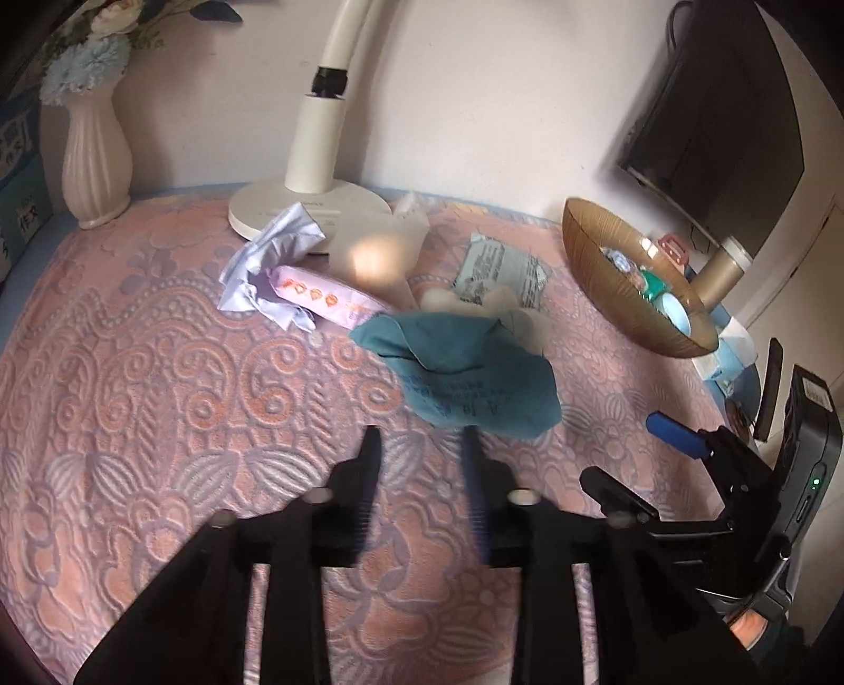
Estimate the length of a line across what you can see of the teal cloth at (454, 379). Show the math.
Physical span ≈ 5.9 cm
Opposite edges: (448, 426), (464, 316)
Span in the image = sqrt((464 - 448)^2 + (426 - 316)^2) = 111 px
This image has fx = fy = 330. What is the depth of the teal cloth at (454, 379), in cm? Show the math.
Distance from the camera = focal length * physical span / span in the image = 330 * 5.9 / 111 = 17.5 cm
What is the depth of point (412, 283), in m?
0.254
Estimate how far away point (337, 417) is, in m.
0.170
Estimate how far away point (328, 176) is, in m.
0.284
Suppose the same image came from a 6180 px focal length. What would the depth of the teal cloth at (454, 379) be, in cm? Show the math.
Distance from the camera = focal length * physical span / span in the image = 6180 * 5.9 / 111 = 328.5 cm
